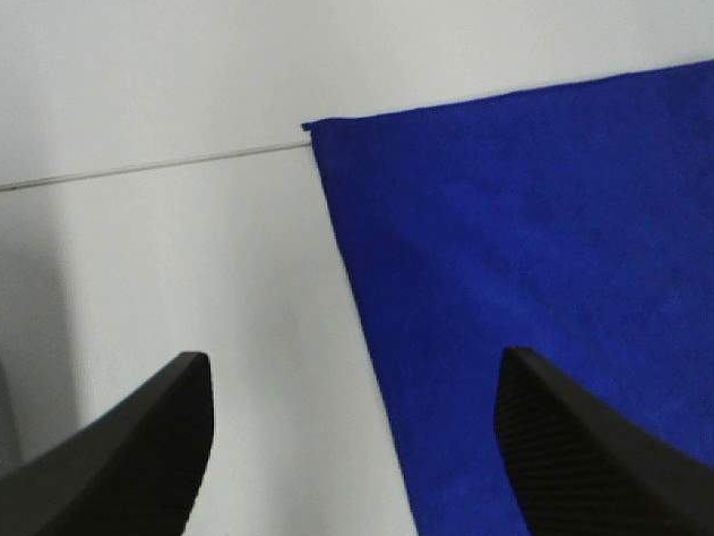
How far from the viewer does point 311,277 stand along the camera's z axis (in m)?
0.338

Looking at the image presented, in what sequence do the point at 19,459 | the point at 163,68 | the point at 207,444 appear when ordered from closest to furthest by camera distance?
the point at 207,444
the point at 19,459
the point at 163,68

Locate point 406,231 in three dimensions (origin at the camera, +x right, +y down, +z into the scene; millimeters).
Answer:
(31, -23, 349)

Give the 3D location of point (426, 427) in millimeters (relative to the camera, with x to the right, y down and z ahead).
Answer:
(40, 93, 331)

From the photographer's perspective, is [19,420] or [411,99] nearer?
[19,420]

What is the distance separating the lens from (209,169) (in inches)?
13.42

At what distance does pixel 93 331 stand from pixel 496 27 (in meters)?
0.323

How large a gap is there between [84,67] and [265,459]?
259 mm

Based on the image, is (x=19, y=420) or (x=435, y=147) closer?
(x=19, y=420)

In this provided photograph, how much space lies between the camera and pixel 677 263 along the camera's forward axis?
1.208 feet

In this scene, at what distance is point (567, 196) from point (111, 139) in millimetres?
290

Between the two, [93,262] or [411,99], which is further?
[411,99]

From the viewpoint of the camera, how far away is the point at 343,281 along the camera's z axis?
1.115 ft

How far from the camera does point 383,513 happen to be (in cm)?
32.2

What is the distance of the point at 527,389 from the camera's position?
0.342ft

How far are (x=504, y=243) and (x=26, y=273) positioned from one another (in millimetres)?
284

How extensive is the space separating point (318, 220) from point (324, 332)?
0.226 feet

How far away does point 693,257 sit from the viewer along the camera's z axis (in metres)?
0.371

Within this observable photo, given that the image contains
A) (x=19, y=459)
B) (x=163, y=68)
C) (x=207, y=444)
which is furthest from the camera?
(x=163, y=68)

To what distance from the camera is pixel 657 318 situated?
0.360 metres

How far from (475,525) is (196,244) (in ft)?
0.748

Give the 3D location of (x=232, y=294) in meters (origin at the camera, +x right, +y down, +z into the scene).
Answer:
(-0.074, 0.015, 0.331)

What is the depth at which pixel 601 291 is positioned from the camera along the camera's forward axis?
35.8cm
